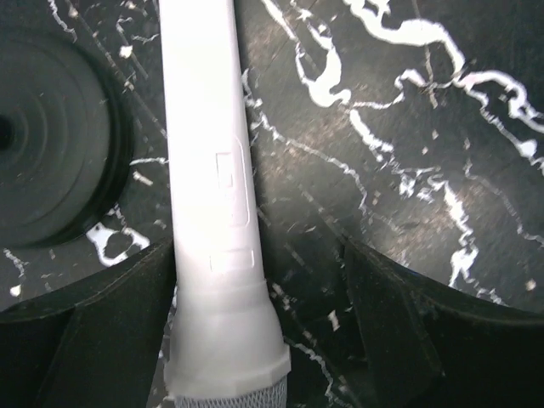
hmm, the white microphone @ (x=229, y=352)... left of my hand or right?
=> Left
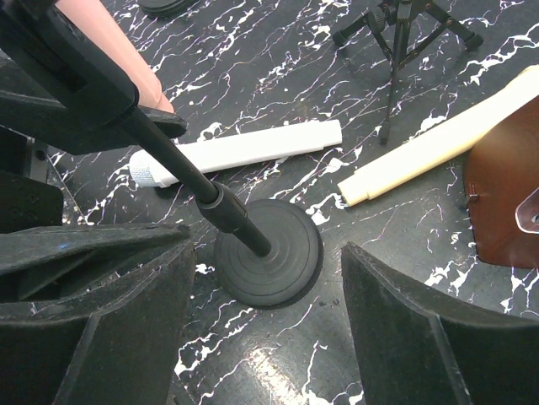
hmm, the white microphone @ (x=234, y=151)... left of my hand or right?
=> Left
